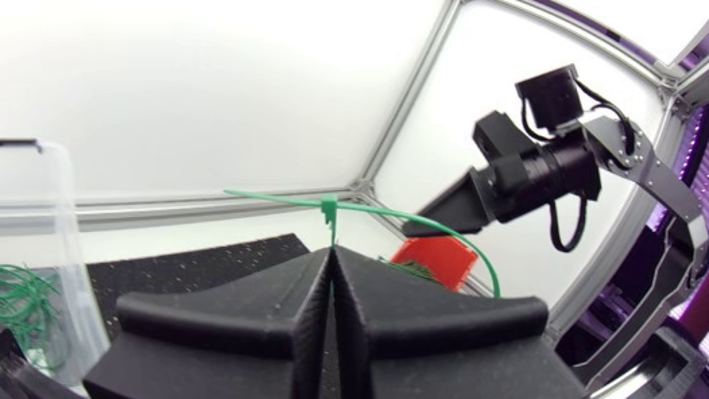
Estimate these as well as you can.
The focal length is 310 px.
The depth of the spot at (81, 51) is 24.1 centimeters.
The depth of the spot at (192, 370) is 3.4 centimeters.
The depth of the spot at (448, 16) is 74.7 centimeters.
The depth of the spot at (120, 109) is 33.8 centimeters.
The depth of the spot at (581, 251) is 63.1 centimeters.
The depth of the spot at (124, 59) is 30.0 centimeters.
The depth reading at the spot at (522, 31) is 66.2 centimeters.
